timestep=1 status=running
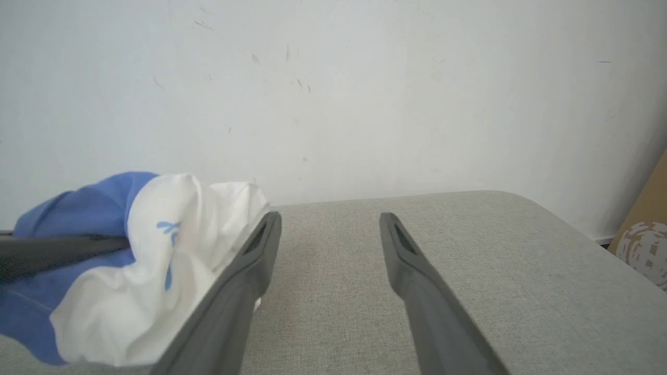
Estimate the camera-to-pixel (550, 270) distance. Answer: ~0.302 m
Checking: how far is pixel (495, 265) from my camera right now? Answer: ~0.314 m
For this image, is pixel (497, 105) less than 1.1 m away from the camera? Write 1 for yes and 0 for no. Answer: 1
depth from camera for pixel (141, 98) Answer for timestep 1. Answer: ~0.512 m
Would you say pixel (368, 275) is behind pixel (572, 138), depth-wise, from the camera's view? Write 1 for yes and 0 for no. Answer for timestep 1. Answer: 0
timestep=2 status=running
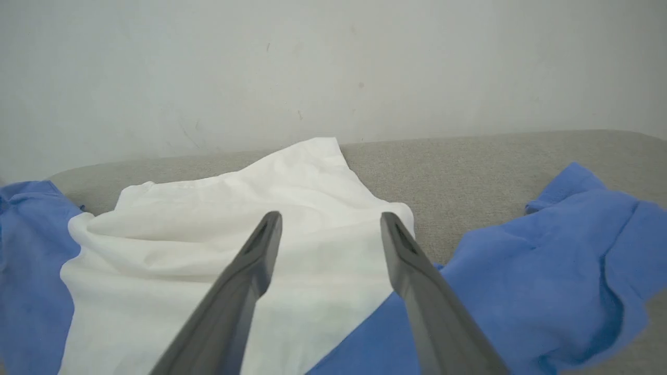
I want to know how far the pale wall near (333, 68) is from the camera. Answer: ~0.450 m
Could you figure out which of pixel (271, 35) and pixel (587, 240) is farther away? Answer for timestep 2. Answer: pixel (271, 35)
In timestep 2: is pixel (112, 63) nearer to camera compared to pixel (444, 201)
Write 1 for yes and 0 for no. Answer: 0
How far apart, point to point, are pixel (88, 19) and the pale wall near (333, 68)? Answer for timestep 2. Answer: ~0.436 m
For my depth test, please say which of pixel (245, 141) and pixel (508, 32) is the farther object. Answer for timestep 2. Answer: pixel (245, 141)
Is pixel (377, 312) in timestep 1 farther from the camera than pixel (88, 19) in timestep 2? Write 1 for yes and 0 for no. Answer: 0
